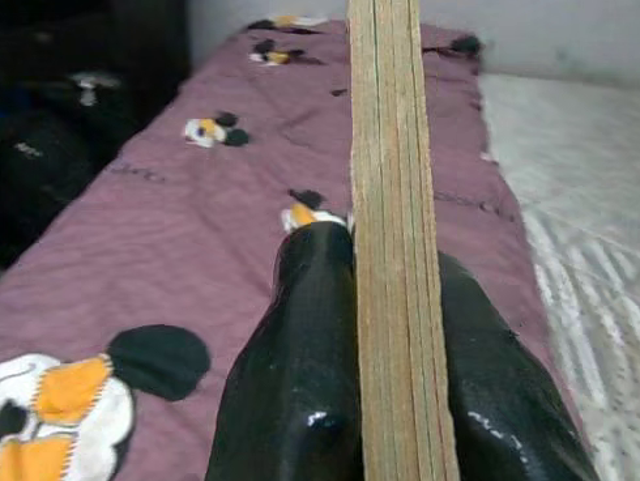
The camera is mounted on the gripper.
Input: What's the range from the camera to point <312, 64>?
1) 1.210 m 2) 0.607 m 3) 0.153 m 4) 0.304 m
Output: 1)
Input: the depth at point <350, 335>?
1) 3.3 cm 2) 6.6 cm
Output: 2)
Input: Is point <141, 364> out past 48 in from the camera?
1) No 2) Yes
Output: 1)
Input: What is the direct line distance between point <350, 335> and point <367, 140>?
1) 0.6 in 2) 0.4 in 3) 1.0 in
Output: 3)
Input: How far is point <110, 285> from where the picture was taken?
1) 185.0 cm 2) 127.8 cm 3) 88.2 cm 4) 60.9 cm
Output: 4)
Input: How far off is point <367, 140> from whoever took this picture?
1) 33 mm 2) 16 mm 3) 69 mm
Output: 3)
